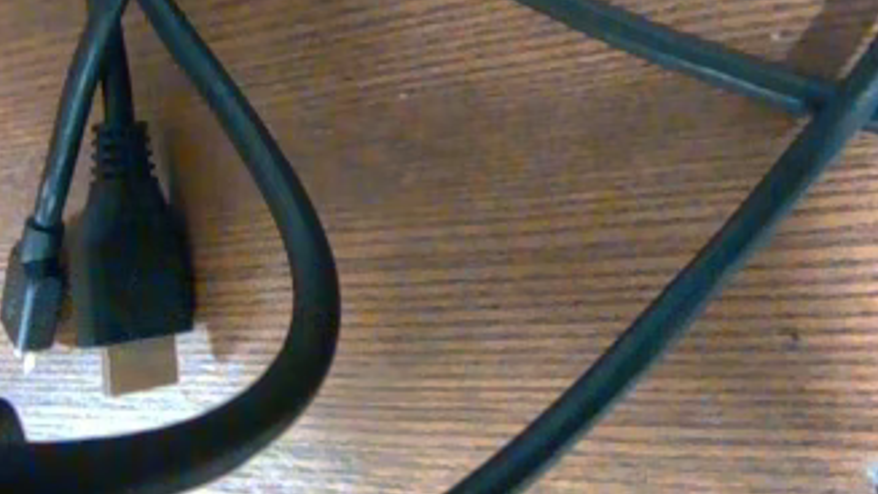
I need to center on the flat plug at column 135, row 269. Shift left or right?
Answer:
left
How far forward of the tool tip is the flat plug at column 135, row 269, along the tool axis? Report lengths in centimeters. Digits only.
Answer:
6.8
